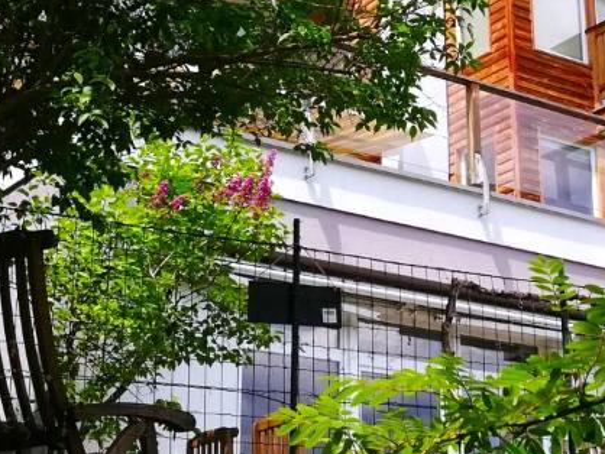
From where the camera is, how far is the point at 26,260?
5.70 metres

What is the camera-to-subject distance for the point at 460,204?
12526mm

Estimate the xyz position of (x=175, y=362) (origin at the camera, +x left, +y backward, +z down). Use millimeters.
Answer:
(725, -8689, 778)

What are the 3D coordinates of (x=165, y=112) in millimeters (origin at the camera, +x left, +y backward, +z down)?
(568, -6160, -483)

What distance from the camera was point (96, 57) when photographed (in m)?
5.38

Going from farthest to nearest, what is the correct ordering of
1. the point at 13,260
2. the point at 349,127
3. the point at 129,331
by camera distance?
the point at 349,127 → the point at 129,331 → the point at 13,260

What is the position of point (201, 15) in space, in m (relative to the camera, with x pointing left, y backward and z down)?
(0.39, -5.61, -0.81)

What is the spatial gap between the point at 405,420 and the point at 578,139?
433 inches

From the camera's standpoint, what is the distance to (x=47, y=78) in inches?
226

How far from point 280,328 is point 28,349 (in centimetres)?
478

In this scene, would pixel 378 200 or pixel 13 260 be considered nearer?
pixel 13 260

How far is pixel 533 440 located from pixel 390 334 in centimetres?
911

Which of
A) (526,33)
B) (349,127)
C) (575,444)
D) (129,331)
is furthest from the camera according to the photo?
(526,33)

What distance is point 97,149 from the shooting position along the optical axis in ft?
19.7

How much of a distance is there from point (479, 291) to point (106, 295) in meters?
2.25

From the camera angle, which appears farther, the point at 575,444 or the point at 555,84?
the point at 555,84

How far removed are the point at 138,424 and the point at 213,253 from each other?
10.9ft

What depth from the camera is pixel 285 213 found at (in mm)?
11504

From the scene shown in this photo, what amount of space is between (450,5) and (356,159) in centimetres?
551

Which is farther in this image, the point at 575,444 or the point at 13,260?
the point at 13,260

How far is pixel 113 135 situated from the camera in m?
5.87

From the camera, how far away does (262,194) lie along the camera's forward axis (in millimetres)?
10042

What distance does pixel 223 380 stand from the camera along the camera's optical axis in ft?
33.6
